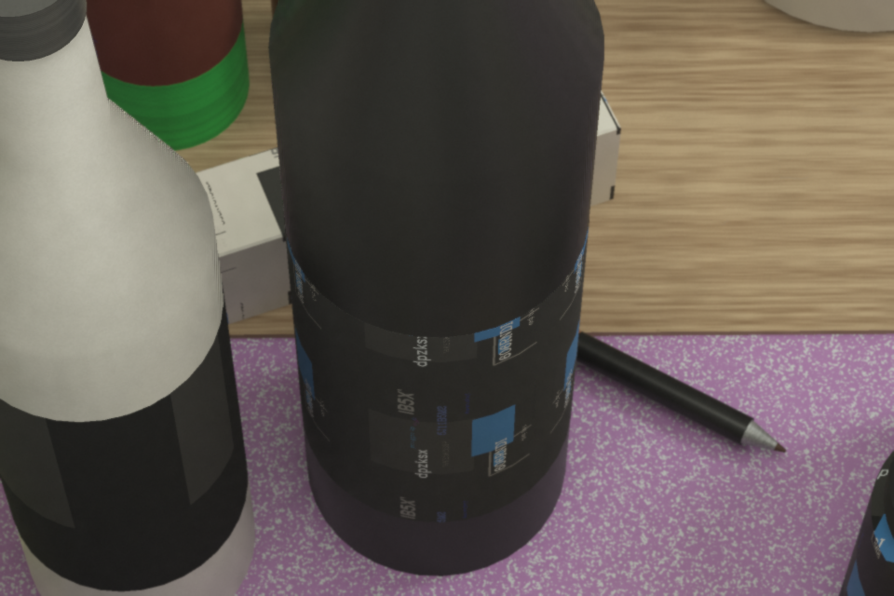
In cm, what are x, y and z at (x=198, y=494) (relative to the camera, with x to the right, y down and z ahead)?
(-7.4, 5.9, 76.2)

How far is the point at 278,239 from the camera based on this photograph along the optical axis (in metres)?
0.855

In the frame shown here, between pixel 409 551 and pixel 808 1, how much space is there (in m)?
0.269

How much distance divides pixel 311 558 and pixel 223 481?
0.080 m

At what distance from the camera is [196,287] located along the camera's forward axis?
0.680m

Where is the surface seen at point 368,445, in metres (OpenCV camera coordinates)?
(-0.024, 0.045, 0.773)

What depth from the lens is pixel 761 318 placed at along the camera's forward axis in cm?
89.0

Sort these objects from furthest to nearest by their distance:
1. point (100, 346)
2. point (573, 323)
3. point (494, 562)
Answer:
point (494, 562) → point (573, 323) → point (100, 346)

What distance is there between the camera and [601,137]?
34.55 inches

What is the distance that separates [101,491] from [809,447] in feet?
0.850

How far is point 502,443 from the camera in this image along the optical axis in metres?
0.772

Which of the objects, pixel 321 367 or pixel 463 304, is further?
pixel 321 367

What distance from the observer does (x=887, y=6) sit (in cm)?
93.8

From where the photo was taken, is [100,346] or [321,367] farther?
[321,367]

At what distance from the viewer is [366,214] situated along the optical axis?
2.174 feet

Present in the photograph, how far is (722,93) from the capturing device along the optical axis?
941 mm

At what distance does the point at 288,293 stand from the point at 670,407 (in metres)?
0.138

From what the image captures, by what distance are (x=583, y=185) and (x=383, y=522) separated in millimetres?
172

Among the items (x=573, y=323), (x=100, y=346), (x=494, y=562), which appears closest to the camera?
(x=100, y=346)

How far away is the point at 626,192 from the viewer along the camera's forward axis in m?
0.918

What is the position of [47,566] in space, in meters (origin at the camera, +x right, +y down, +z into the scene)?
(-0.125, 0.084, 0.796)

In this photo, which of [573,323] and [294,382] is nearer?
[573,323]
